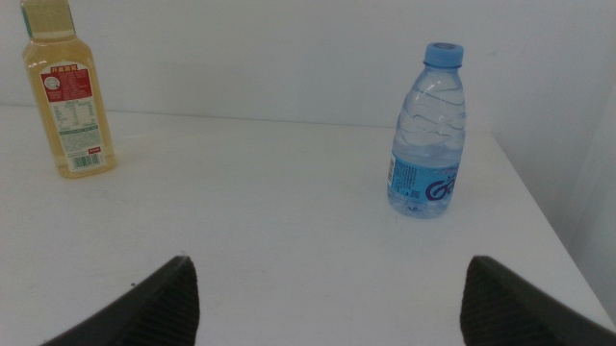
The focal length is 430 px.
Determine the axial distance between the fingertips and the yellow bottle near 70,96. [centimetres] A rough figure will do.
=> 33
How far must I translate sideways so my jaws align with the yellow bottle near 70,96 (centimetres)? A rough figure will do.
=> left by 24
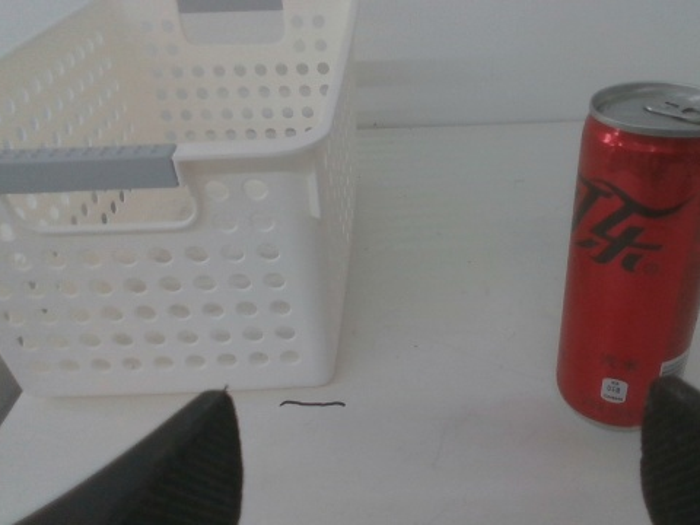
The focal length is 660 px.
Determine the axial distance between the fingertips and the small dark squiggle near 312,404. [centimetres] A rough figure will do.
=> 18
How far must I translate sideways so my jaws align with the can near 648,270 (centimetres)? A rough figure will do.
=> right by 8
